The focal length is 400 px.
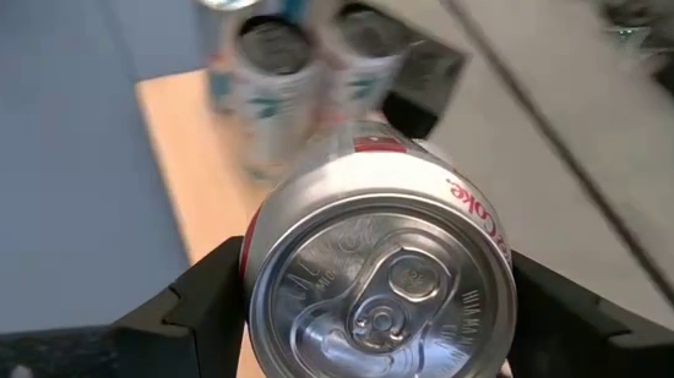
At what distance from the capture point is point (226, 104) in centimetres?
39.5

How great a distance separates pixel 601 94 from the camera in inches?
80.46

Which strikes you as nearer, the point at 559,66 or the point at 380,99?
the point at 380,99

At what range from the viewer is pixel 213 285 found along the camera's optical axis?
0.257 ft

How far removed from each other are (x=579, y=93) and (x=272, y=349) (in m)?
2.347

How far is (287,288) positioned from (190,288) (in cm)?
1.9

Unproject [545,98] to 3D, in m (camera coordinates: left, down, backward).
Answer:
(-1.015, -0.441, -1.930)

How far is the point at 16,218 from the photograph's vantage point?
1.220ft

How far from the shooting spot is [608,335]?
61 mm

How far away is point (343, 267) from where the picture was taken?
0.263 ft

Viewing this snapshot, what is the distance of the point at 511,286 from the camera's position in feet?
0.267

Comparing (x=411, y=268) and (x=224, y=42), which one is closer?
(x=411, y=268)

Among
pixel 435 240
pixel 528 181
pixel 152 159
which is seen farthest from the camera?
pixel 528 181

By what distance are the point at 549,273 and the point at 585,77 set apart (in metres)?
2.428

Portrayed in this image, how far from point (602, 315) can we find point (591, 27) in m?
2.799

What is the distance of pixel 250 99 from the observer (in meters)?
0.272

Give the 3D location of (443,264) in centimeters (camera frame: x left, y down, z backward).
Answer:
(-2.1, 1.5, -8.0)
